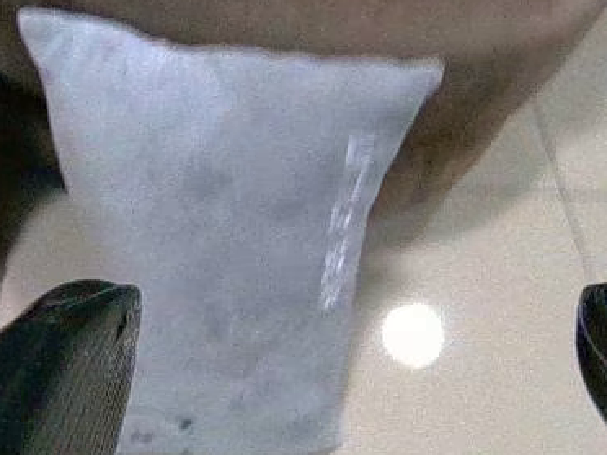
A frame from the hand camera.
| camera-to-point (332,374) distance | 582 mm. |
| camera depth of point (190,214) | 453 mm. |
| dist point (509,170) to point (301,354) | 507 mm. |
| point-to-point distance point (175,75)–point (53,408) | 388 mm. |
| which nearer point (53,408) vs point (175,75) | Point (53,408). |
| point (301,354) observed depth | 542 mm. |
| point (509,170) depth value | 917 mm. |
| depth of point (294,379) | 556 mm. |
